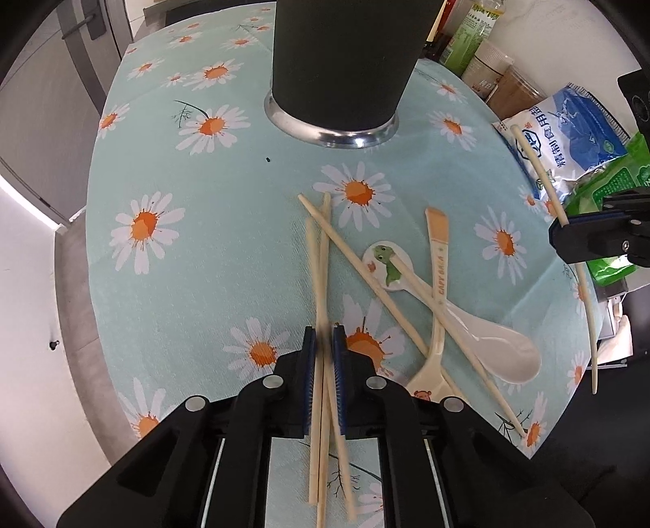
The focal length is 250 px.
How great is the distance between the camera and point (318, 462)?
0.109 m

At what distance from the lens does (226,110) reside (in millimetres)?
174

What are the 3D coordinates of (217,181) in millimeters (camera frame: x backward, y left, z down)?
(-152, 74, -61)

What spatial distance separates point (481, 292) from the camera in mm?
156

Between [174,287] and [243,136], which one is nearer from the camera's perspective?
[174,287]

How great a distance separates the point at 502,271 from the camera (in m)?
0.164

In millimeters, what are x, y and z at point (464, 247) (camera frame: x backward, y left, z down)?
(-164, -101, -17)

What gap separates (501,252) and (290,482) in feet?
0.729

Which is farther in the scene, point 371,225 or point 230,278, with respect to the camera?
point 371,225

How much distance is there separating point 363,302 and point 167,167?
0.171 metres

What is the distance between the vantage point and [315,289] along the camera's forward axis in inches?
5.49

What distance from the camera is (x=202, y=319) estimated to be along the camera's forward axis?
126 millimetres

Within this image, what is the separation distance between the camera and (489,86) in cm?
21.8

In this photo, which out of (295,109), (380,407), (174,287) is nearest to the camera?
(380,407)

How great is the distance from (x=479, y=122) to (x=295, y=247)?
0.916ft

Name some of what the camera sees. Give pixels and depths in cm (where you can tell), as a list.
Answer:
- crossed chopstick [358,264]: 14.5 cm
- white spoon [500,346]: 13.1 cm
- cream spoon [440,281]: 14.1 cm
- daisy tablecloth [228,227]: 14.3 cm
- tall black utensil cup [341,61]: 11.0 cm
- green packet [609,191]

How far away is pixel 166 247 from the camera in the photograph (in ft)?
0.439
